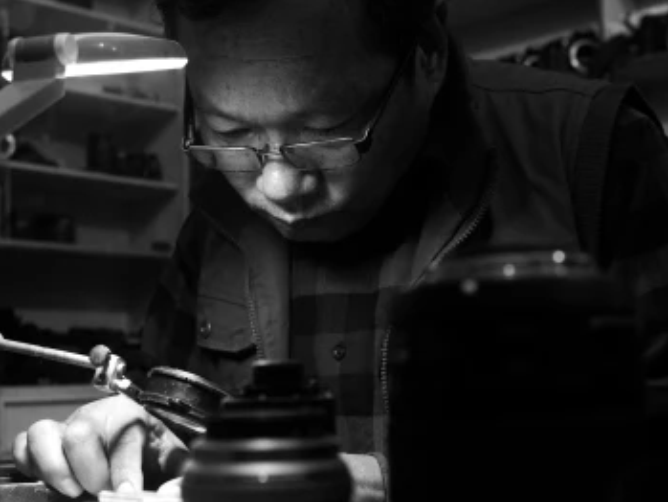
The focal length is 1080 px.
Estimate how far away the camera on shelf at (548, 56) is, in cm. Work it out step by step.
Edges: (503, 57), (604, 56)
True size ≈ 28.9 cm
Apparent size = sqrt((604 - 503)^2 + (57 - 56)^2) = 101 px
Depth = focal length * true size / apparent size = 1080 * 28.9 / 101 = 309.0 cm
